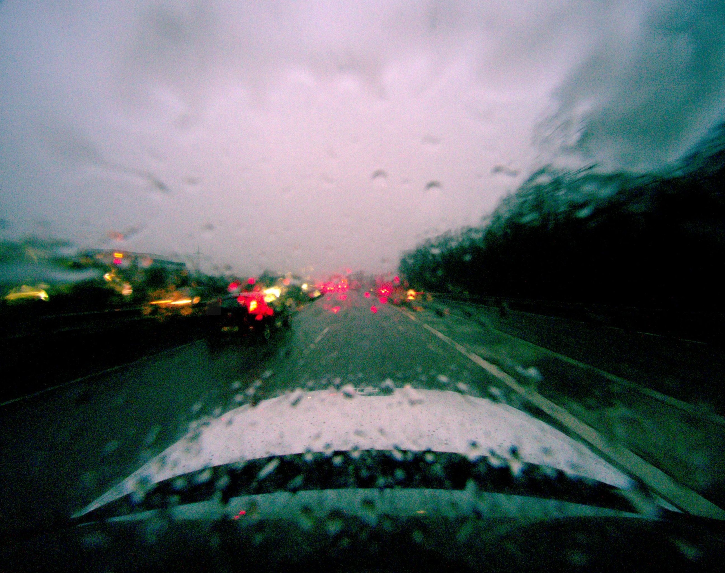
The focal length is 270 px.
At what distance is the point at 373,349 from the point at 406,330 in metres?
14.6

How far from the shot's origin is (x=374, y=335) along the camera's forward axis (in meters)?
8.19

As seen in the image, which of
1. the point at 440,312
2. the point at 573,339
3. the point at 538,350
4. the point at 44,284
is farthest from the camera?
the point at 44,284

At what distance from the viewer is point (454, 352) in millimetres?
6017

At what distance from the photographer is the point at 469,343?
6715 millimetres

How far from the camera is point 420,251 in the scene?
20913mm

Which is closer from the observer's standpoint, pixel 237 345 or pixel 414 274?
pixel 237 345

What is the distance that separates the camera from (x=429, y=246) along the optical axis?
2084 cm

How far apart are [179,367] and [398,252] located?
56.3 ft

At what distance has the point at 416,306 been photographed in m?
21.0

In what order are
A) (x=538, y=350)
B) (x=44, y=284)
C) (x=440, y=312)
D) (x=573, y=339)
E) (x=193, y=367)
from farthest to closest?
(x=44, y=284), (x=440, y=312), (x=573, y=339), (x=538, y=350), (x=193, y=367)

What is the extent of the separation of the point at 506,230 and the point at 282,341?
33.9 meters

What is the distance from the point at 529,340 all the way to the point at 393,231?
49.2 feet

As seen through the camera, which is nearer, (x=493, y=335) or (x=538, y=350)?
(x=538, y=350)

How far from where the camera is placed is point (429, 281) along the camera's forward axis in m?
20.9

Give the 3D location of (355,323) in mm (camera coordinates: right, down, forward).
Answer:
(-522, 1580, 11233)

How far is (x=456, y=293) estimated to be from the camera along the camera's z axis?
1158 inches

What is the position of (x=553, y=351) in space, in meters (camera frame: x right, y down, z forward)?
(4.13, 1.45, 6.01)

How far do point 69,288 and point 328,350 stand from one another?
198 ft

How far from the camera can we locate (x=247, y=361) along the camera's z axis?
5909mm

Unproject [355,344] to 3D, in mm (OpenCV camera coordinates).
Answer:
(-322, 1550, 7178)

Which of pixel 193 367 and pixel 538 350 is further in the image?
pixel 538 350

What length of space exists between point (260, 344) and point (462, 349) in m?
5.12
